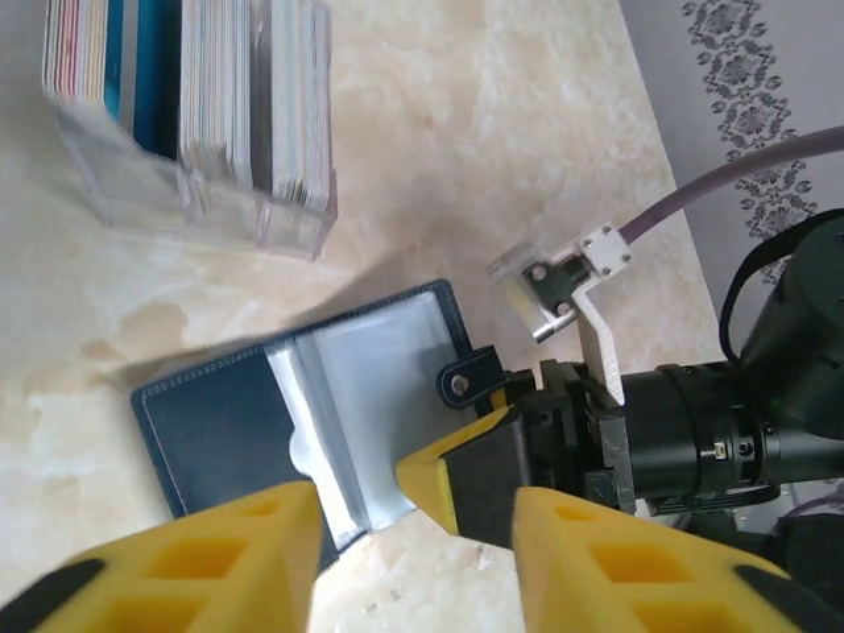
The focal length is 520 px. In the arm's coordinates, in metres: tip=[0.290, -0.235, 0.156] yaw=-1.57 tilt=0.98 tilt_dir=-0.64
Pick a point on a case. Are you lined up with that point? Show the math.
Case: pixel (211, 218)
Spot straight below the gripper: (172, 485)
Offset right in the image ≈ -0.003 m
Offset up in the image ≈ 0.102 m
Image right, in the arm's axes = (cos(yaw), sin(yaw)) = (cos(-1.57), sin(-1.57)) = (0.001, -1.000)
Image up, in the arm's axes = (-sin(yaw), cos(yaw)) = (1.000, 0.001)
Move = offset right * image right + offset up * image up = -0.003 * (0.001, -1.000) + 0.102 * (1.000, 0.001) = (0.102, 0.003) m
Target = tip + move = (0.290, -0.235) + (0.102, 0.003) = (0.392, -0.232) m
Length of the move = sqrt(0.102^2 + 0.003^2) = 0.102 m
Lined up (within 0.02 m)? 0.102 >= 0.02, so no
